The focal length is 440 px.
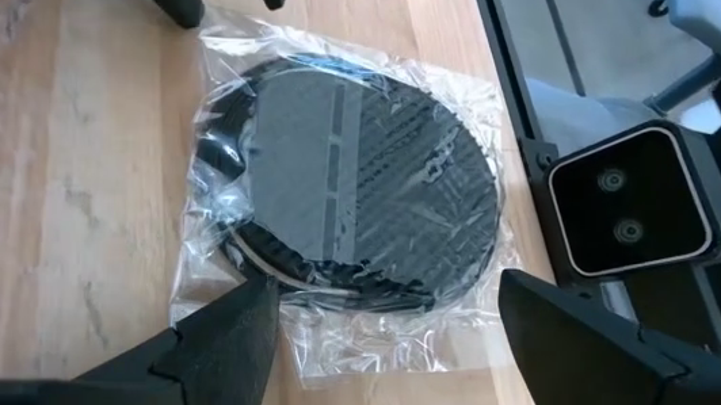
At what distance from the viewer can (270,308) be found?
0.096 m

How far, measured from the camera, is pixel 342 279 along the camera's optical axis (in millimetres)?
115

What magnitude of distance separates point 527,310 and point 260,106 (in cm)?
8.4

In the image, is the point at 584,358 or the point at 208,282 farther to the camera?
the point at 208,282

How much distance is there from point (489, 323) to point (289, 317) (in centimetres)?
7.8

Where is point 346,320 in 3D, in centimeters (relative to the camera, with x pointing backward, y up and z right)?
(-12.1, -3.3, -0.4)

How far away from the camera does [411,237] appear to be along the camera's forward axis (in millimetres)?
126

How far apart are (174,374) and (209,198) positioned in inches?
2.37

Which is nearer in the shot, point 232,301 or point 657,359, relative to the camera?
point 657,359

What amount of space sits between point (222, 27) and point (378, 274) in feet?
0.303

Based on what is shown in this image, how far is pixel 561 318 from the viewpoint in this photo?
0.080 m

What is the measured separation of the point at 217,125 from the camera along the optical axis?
4.59 inches

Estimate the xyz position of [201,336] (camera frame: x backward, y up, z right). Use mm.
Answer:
(-70, -22, -26)

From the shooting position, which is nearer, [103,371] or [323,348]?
[103,371]

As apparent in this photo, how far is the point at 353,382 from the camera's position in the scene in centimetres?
12.6

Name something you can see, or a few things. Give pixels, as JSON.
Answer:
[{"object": "black round puff", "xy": [369, 176]}]

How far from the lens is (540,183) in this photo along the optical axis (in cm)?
19.6

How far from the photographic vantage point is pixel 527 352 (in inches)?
3.66
